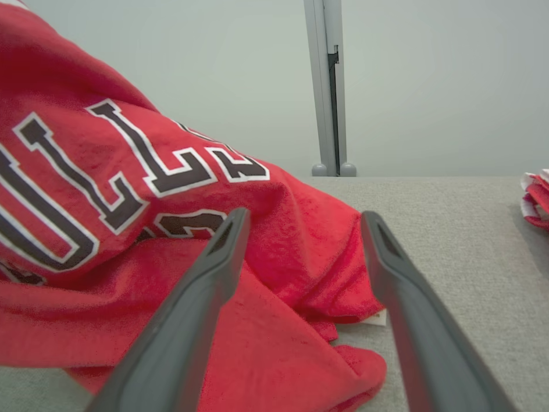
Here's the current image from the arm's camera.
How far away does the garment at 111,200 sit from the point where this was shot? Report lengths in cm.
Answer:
13.1 cm
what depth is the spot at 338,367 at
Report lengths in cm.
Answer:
15.4 cm
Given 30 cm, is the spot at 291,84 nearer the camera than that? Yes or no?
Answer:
no
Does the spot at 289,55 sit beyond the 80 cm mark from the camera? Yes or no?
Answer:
no
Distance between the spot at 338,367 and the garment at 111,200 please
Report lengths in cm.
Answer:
14.2 cm
